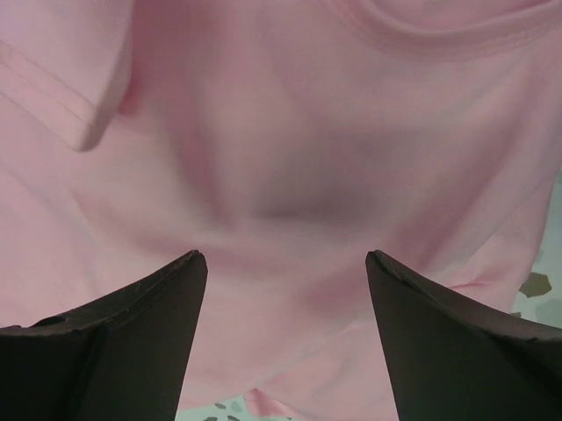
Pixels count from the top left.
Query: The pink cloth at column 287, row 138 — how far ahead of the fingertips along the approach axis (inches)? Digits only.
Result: 1.7
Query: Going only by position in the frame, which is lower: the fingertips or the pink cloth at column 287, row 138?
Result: The fingertips.
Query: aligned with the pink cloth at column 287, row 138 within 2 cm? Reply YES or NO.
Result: NO.
